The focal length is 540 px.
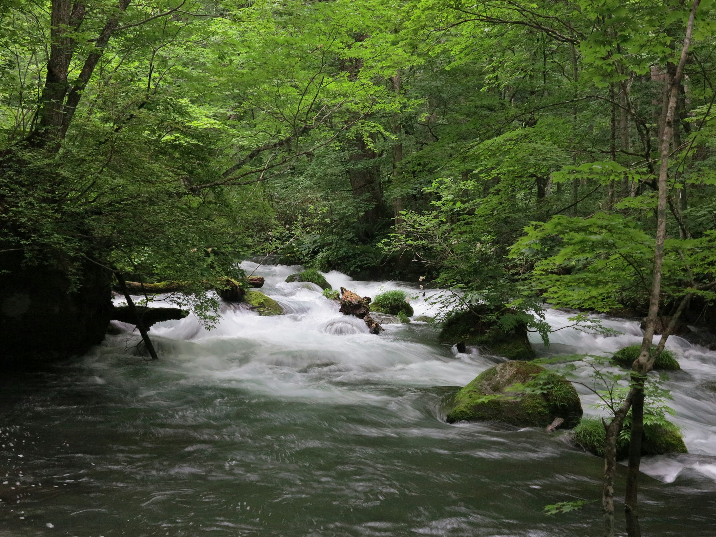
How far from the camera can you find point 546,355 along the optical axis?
12.0m

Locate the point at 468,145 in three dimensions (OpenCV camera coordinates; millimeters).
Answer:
(1732, -1909, 8592)

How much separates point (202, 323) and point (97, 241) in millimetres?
4151

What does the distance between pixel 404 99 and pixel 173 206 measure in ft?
20.8

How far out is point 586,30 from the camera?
28.0 feet

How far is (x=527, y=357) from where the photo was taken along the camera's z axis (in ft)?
37.8

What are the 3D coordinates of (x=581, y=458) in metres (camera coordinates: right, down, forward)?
(2.64, 2.24, 6.30)

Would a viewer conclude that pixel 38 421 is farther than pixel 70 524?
Yes

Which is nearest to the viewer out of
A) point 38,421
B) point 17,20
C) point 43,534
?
point 43,534

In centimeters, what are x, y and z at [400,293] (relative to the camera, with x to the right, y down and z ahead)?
(128, 77, 1643)

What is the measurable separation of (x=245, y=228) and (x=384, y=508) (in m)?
7.05

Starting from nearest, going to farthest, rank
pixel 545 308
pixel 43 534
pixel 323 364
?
1. pixel 43 534
2. pixel 323 364
3. pixel 545 308

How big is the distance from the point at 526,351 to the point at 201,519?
28.6 feet

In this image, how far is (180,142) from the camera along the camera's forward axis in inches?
329

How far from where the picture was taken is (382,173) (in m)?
21.5

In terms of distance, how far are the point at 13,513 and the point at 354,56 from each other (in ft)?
26.9

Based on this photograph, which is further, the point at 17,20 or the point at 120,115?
the point at 17,20

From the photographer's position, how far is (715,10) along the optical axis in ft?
13.4

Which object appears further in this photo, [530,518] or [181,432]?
[181,432]

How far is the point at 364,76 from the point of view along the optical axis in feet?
32.5

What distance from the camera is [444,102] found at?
1764 centimetres

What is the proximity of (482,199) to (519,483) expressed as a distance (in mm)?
5110

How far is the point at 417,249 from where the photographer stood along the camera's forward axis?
2008 cm
